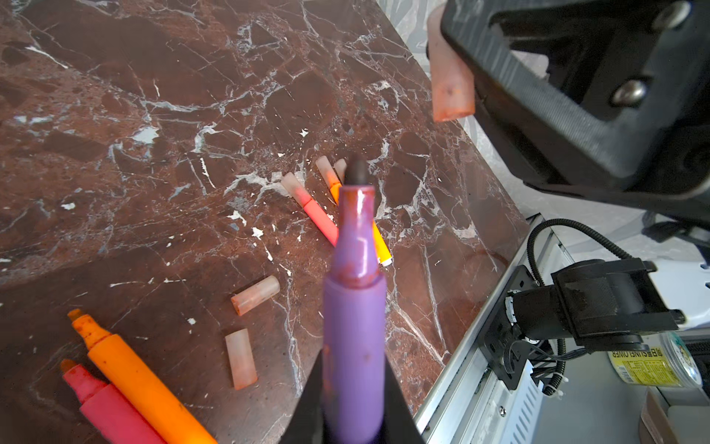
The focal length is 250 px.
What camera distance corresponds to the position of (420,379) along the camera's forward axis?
258 millimetres

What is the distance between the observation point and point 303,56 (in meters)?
0.377

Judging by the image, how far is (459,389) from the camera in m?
0.277

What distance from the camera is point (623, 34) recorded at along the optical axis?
0.279ft

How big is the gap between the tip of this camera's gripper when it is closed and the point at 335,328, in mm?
50

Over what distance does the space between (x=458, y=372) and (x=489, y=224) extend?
0.854 ft

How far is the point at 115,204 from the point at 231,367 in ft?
0.477

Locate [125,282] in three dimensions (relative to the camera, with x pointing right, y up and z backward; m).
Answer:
(-0.161, -0.041, -0.175)

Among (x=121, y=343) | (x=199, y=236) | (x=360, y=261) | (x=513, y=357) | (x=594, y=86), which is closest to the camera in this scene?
(x=360, y=261)

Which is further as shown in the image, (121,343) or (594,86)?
(121,343)

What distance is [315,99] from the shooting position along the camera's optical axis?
1.153ft

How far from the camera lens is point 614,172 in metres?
0.079

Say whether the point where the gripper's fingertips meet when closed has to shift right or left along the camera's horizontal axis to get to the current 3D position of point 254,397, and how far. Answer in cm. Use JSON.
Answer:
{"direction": "left", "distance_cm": 7.3}

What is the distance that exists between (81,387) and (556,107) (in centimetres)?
25.8

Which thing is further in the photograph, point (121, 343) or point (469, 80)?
point (121, 343)

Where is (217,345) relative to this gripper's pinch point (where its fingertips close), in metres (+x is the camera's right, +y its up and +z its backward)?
(-0.101, -0.036, -0.092)

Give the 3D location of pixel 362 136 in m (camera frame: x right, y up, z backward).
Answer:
(0.013, 0.117, -0.371)

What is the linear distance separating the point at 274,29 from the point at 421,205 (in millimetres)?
327

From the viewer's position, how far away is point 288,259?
24.0 centimetres

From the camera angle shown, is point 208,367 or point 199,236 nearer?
point 208,367

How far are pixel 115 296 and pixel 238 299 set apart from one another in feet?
0.253

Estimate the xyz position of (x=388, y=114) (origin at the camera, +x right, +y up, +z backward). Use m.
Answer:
(0.059, 0.172, -0.431)

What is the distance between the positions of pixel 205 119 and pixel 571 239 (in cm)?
73.6

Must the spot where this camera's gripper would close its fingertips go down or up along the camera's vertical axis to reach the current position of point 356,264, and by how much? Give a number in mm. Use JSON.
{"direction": "up", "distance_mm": 42}

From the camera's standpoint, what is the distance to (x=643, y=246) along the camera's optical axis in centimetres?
49.0

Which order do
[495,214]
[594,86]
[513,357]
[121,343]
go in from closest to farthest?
[594,86]
[121,343]
[513,357]
[495,214]

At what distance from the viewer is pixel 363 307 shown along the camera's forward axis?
52 mm
